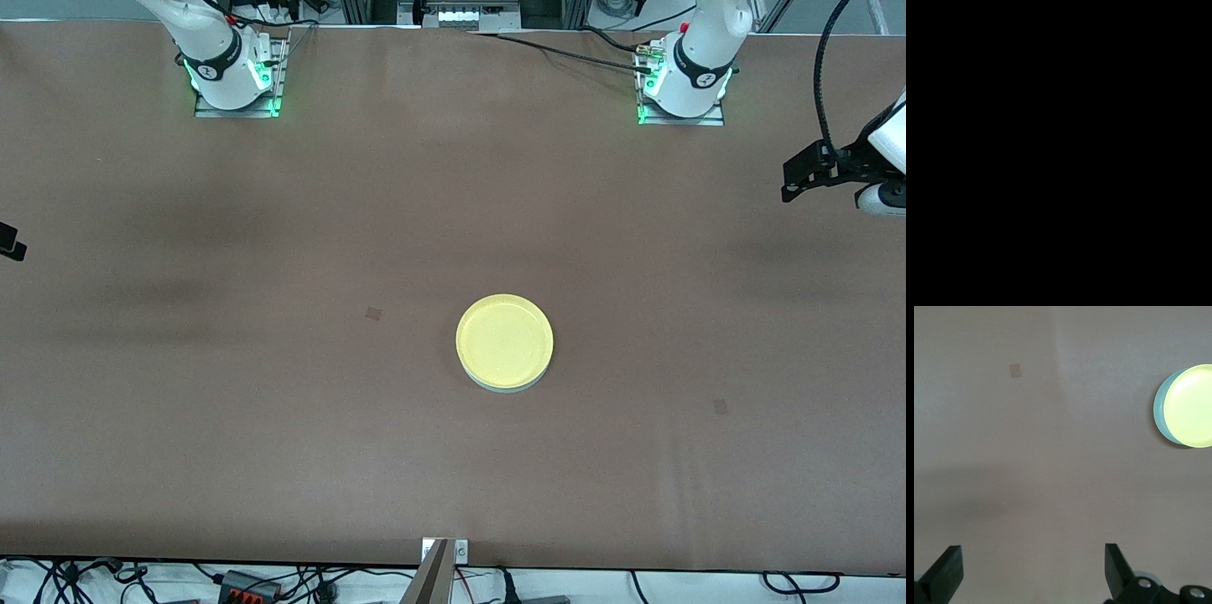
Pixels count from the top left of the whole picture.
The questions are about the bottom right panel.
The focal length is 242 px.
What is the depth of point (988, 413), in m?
0.561
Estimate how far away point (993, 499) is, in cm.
59.7
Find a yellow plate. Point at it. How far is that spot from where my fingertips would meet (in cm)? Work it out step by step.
Where the fingertips would meet: at (1035, 548), depth ≈ 16.4 cm
Yellow plate: at (1204, 406), depth ≈ 55.4 cm
Forward = object depth − fingertip depth = 55.4 − 16.4 = 39.0 cm
Right of the fingertips ≈ 36.9 cm
Down from the fingertips ≈ -18.2 cm
Straight-line distance = √(forward² + right² + down²) = √(39.0² + 36.9² + (-18.2)²) = 56.7 cm
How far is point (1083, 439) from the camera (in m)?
0.577
